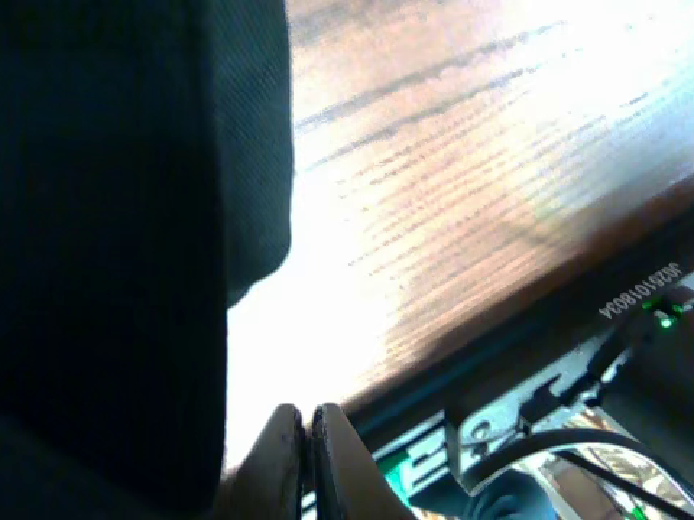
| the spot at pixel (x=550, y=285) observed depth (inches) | 9 |
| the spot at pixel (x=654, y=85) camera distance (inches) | 7 |
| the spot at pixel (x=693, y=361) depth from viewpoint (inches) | 8 |
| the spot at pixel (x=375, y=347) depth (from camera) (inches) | 7 |
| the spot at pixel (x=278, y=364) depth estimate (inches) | 6 |
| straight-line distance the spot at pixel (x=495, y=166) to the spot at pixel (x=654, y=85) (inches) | 3 |
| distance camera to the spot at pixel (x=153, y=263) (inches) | 4 |
